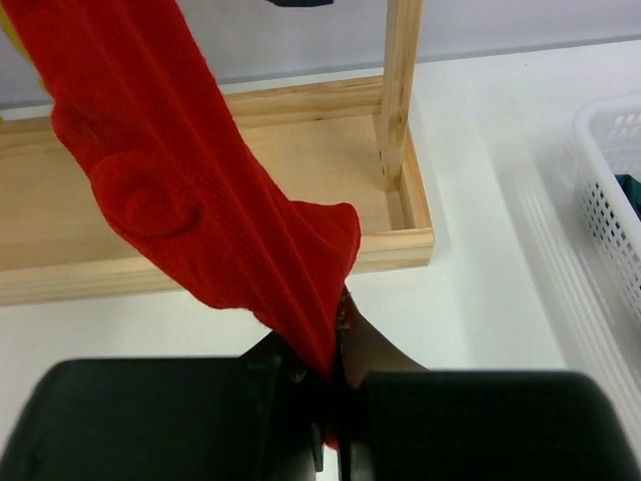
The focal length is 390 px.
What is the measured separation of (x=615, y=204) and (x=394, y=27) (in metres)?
0.218

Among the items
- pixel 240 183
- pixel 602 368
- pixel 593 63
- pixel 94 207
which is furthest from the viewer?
pixel 593 63

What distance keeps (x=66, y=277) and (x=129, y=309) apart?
0.066 m

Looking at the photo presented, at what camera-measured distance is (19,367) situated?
38.5 cm

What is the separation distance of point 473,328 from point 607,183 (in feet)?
0.538

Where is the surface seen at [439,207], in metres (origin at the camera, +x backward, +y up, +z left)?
(-0.435, 0.037, -0.126)

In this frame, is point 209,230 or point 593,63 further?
point 593,63

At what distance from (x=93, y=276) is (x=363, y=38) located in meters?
0.465

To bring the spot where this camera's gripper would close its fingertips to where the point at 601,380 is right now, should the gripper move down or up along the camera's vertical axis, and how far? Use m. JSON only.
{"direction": "down", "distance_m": 0.100}

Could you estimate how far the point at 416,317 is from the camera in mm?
375

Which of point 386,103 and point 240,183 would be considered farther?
point 386,103

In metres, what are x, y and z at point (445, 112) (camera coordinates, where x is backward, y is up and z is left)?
(-0.506, 0.167, -0.155)

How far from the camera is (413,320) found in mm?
374

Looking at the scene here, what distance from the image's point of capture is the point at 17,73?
0.576m

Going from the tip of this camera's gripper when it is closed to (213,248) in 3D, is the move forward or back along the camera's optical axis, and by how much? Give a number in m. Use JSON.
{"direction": "back", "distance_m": 0.066}

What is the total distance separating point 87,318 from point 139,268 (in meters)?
0.096

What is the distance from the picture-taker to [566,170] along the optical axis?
0.445 m

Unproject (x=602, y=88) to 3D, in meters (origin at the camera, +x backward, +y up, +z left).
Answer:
(-0.504, 0.198, -0.361)

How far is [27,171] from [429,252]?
0.522 metres

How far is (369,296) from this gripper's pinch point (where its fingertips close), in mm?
248

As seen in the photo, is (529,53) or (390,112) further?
(529,53)

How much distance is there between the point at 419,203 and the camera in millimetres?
379

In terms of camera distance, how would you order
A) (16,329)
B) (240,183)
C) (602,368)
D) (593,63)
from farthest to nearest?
(593,63), (16,329), (602,368), (240,183)

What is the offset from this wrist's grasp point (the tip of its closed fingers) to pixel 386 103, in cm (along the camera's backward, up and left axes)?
(-20.5, 14.4, -5.4)

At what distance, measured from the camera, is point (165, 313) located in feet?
1.314

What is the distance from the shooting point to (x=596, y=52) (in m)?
0.538

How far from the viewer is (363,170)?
46.3cm
